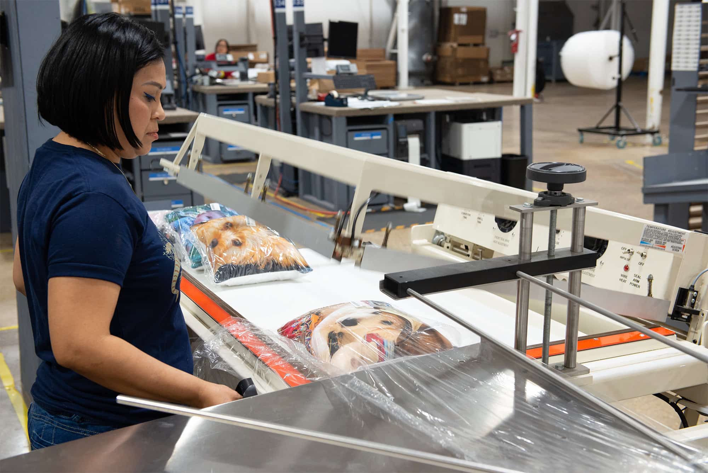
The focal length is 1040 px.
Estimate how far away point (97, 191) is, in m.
2.066
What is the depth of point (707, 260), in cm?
260.2
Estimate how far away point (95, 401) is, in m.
2.215
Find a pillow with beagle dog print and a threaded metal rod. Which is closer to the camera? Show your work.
Pillow with beagle dog print: at (362, 334), depth: about 256.7 cm
Threaded metal rod: at (548, 292), depth: about 219.9 cm
Depths: 219.9 < 256.7
Answer: threaded metal rod
